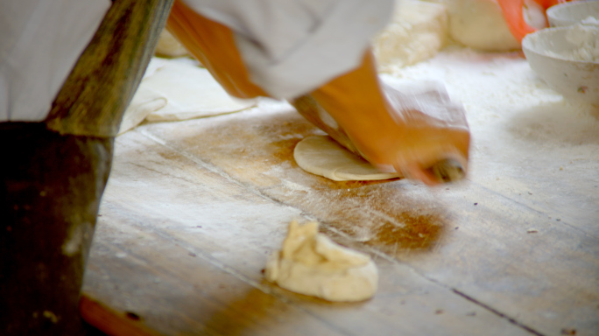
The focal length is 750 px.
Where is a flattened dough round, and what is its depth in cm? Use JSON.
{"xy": [334, 161], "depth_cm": 115.8}
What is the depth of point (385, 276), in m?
0.906
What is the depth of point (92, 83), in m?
0.898
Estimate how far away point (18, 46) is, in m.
0.839
